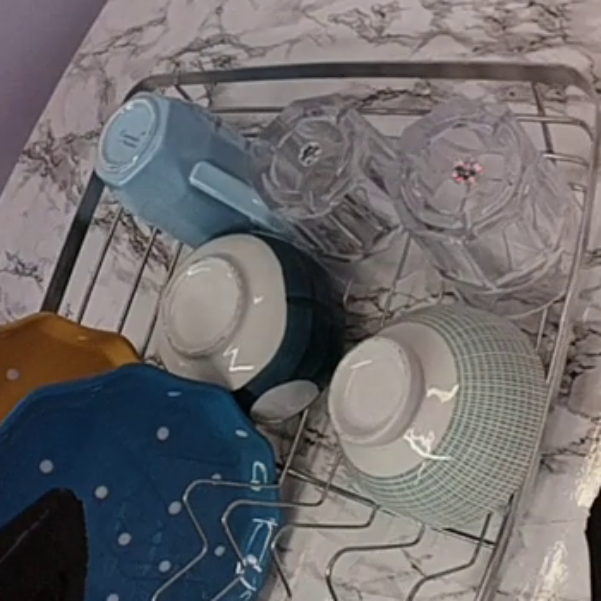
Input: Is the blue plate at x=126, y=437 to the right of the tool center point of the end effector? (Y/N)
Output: N
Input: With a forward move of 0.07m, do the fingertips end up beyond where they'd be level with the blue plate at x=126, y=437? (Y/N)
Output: N
